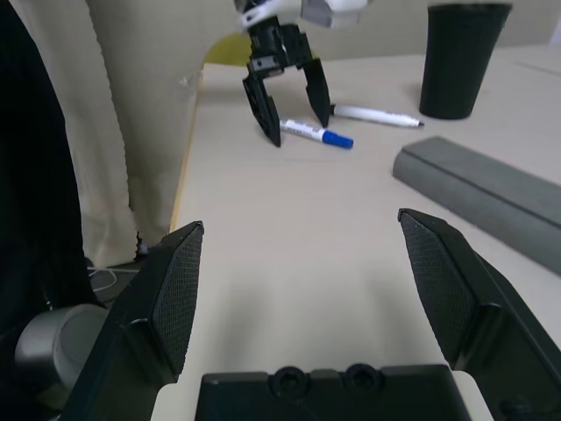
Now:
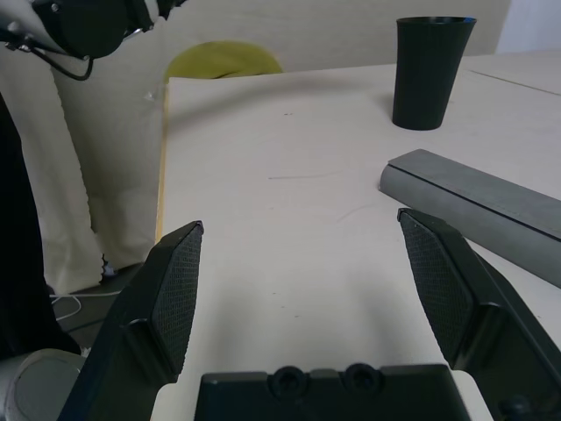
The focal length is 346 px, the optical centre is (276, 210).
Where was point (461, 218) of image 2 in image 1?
[468, 205]
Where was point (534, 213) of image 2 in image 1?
[541, 202]
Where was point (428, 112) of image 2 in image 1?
[456, 102]
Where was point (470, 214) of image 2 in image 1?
[477, 201]
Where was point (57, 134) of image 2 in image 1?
[102, 116]
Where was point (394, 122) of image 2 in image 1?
[420, 111]
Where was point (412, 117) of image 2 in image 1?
[439, 106]
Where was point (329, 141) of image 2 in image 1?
[351, 128]
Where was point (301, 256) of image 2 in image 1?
[306, 230]
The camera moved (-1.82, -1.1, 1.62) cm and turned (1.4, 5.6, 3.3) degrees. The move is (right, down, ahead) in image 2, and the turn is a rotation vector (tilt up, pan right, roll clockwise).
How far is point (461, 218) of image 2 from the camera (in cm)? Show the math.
Match in image 1: (468, 205)
Lens distortion: small
With the camera's turn undone = (468, 205) rotated by (-1.4, -5.6, -3.3) degrees = (426, 204)
Disparity in x = 426 - 461 = -35 px
Pixels from centre = 426 - 276 = 150 px
Depth = (focal length × move right - pixels from centre × move ahead) / disparity = (346 × (-1.82) - 150 × 1.62) / (-35) = (-629.72 - 243) / (-35) = -872.72 / (-35) = 24.9 cm
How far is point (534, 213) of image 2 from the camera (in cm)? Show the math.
Match in image 1: (541, 202)
Lens distortion: small
With the camera's turn undone = (541, 202) rotated by (-1.4, -5.6, -3.3) degrees = (490, 197)
Disparity in x = 490 - 534 = -44 px
Pixels from centre = 490 - 276 = 214 px
Depth = (focal length × move right - pixels from centre × move ahead) / disparity = (346 × (-1.82) - 214 × 1.62) / (-44) = (-629.72 - 346.68) / (-44) = -976.4 / (-44) = 22.2 cm
